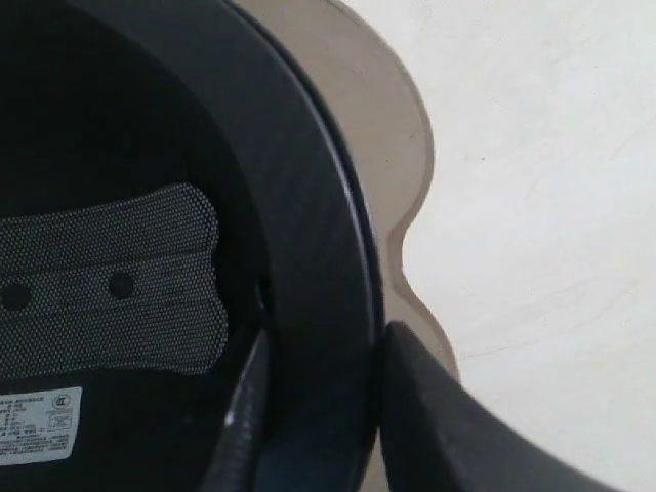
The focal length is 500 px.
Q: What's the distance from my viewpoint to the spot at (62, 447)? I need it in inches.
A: About 7.9 inches
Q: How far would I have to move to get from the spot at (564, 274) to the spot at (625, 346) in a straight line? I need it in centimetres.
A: About 4.4 centimetres
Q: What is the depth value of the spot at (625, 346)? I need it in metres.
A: About 0.246 metres
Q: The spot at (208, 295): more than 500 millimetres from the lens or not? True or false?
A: False
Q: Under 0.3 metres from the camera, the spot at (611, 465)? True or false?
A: True
